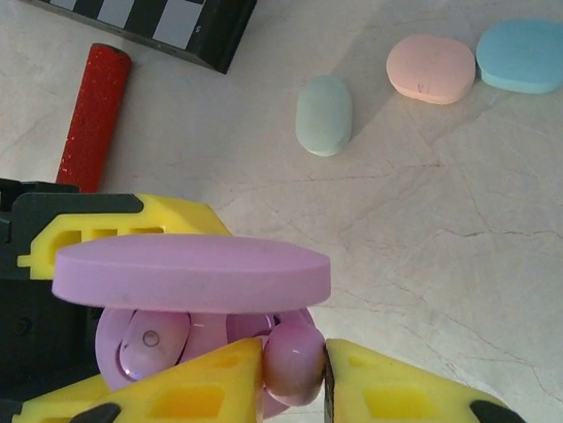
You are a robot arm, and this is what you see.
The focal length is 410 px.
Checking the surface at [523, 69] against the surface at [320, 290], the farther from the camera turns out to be the surface at [523, 69].
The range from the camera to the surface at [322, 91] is 11.9 in.
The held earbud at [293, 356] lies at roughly 3.4 in from the camera.
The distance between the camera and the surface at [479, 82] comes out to 11.0 in.
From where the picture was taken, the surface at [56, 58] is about 18.7 in away.
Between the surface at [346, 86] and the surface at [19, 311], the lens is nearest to the surface at [19, 311].
